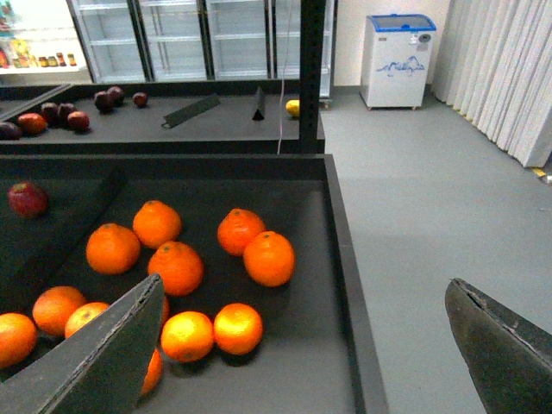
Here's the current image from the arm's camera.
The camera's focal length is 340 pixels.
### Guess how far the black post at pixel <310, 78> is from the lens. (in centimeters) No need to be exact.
Around 89 cm

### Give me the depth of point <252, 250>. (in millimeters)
Around 606 mm

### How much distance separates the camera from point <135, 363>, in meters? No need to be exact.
Around 0.08 m

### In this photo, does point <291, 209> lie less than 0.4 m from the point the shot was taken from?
No

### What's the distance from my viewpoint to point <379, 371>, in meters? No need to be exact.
Around 0.44 m

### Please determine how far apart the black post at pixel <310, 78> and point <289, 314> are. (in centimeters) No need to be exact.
Around 61 cm

